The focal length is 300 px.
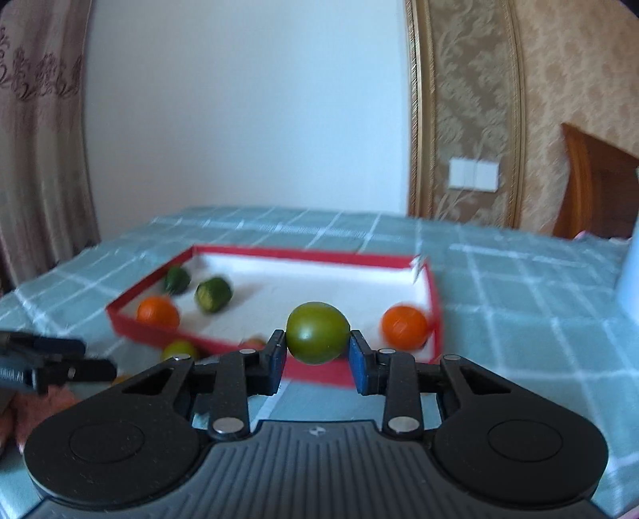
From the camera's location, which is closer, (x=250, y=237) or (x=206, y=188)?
(x=250, y=237)

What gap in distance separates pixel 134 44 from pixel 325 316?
4.170 ft

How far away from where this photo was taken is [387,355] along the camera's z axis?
0.097 m

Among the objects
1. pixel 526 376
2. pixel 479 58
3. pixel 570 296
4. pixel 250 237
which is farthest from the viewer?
pixel 479 58

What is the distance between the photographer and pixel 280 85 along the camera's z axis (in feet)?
2.680

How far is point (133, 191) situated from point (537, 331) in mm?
1238

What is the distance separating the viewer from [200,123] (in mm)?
871

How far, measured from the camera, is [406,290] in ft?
1.125

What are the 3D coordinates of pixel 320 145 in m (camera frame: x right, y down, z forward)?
(0.010, -0.380, 0.889)

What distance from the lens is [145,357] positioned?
9.37 inches

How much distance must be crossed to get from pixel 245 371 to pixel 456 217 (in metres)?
0.923

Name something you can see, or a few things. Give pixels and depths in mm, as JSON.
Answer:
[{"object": "green fruit", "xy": [316, 332], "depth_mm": 130}]

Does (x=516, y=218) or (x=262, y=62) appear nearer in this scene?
(x=262, y=62)

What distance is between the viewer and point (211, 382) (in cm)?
8.4

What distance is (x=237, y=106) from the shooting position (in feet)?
2.783

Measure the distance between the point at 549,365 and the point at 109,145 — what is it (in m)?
1.367

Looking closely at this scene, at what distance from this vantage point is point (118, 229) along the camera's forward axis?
1.031 meters

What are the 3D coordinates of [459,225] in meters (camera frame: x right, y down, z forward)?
(0.316, -0.091, 0.611)
